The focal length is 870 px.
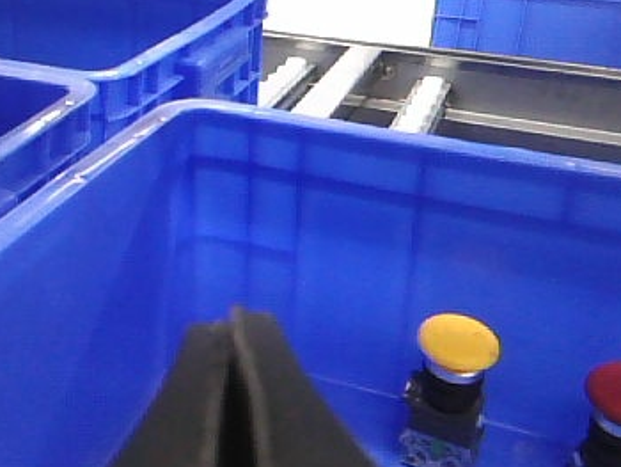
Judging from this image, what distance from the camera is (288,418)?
0.089m

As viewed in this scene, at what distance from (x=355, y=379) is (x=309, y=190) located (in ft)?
0.387

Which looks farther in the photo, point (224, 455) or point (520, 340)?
point (520, 340)

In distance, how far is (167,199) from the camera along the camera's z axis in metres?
0.475

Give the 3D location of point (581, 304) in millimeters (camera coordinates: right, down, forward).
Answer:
(134, 34, 463)

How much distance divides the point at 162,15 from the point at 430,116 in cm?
35.4

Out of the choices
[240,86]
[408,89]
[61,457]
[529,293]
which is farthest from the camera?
[408,89]

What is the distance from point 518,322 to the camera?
1.562 ft

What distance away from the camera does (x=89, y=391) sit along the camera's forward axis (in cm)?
42.6

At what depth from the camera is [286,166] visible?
47.5 cm

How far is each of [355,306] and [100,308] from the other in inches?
5.88

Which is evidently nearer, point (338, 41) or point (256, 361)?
point (256, 361)

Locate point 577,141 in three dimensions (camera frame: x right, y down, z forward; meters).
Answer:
(0.316, -0.112, 1.083)

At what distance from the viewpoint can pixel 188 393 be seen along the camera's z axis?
0.093 metres

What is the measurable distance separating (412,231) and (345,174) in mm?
46

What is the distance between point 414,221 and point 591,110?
0.722 metres

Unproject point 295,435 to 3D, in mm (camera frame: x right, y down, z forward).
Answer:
(-2, 19, 86)

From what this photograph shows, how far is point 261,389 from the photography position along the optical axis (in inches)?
3.70

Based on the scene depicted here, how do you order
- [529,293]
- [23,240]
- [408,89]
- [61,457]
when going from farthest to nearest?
[408,89] → [529,293] → [61,457] → [23,240]

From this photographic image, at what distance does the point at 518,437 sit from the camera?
50.1 centimetres

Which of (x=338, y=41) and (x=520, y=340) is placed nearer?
(x=520, y=340)

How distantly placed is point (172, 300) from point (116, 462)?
43.2cm

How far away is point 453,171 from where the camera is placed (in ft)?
1.475
